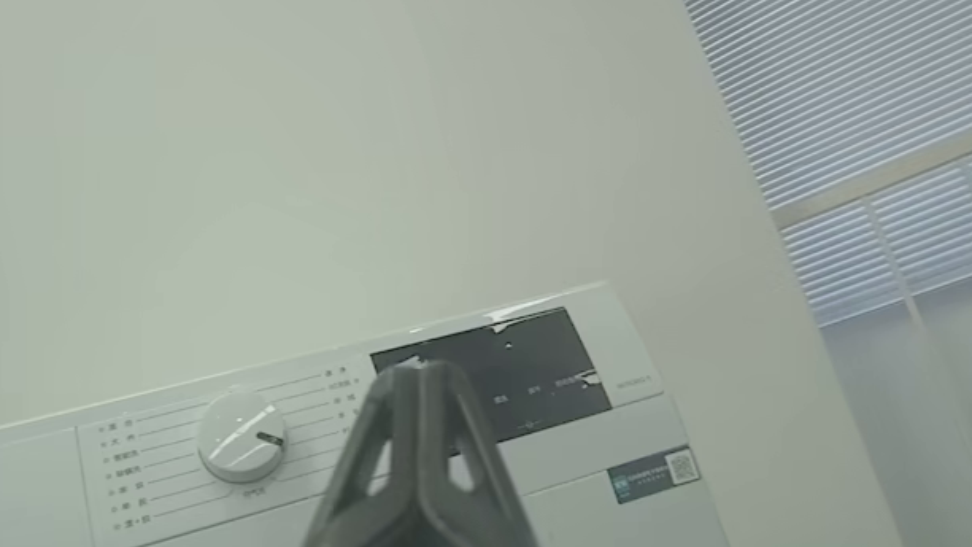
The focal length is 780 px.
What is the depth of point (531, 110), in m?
1.242
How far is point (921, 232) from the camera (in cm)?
177.5
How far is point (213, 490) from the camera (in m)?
0.485
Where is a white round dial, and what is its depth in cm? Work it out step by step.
Location: (245, 422)
Endpoints: (197, 438), (286, 438)
Apparent size = 286 - 197 = 89 px
True size ~ 5.5 cm
Distance = focal length * true size / apparent size = 780 * 5.5 / 89 = 48.2 cm
